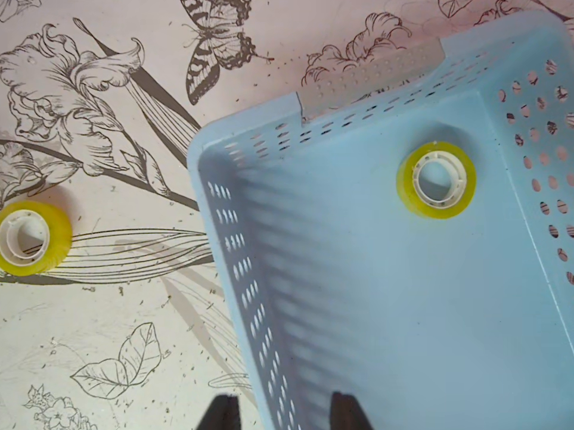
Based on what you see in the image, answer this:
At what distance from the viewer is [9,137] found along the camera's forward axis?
293mm

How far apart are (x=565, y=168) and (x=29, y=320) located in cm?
36.4

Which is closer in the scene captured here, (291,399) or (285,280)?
(291,399)

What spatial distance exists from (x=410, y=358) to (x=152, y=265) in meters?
0.192

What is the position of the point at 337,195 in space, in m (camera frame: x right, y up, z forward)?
(0.037, 0.014, 0.289)

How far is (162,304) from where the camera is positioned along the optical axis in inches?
11.34

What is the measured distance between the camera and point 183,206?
0.290 meters

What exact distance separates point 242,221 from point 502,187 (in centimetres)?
18.7

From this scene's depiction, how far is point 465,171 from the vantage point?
10.58 inches

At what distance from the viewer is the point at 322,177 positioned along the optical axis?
0.289 metres

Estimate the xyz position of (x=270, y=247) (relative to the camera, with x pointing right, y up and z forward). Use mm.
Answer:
(-11, -21, 287)

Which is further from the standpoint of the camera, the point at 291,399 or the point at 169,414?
the point at 169,414

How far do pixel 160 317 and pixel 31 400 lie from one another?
0.343 ft

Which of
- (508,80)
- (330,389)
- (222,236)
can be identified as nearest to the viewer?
(222,236)

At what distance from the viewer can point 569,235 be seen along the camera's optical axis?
25.3 cm

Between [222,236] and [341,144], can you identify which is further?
[341,144]

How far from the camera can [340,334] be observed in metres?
0.285

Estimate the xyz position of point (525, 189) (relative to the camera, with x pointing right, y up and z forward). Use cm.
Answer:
(16.5, 1.7, 27.9)

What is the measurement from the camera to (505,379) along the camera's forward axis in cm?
28.4

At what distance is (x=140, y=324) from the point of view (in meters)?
0.288

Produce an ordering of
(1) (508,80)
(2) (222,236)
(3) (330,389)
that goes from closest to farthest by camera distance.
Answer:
(2) (222,236) → (1) (508,80) → (3) (330,389)

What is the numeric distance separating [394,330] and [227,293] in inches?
5.42

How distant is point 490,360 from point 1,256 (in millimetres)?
342
